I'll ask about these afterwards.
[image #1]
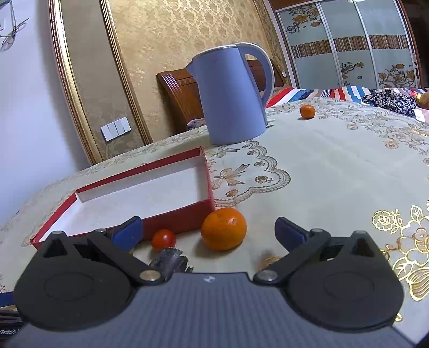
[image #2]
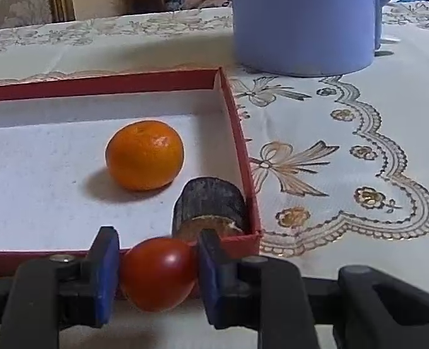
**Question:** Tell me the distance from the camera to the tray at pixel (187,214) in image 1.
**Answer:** about 210 mm

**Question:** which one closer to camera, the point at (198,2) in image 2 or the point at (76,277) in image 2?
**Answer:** the point at (76,277) in image 2

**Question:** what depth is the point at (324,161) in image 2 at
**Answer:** about 288 mm

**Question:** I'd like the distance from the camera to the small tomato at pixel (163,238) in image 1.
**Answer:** about 193 mm

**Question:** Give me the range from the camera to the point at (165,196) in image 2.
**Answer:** about 263 mm

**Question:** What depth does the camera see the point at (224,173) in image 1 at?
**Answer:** about 330 mm

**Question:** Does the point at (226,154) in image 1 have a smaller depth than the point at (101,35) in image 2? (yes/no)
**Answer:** yes

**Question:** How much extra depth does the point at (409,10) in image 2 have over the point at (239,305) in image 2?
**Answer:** about 542 mm

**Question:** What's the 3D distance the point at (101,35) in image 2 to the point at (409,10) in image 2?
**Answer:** about 456 mm

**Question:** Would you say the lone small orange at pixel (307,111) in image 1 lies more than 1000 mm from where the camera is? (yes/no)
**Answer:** no

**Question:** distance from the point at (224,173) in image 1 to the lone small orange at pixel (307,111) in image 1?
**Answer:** about 311 mm

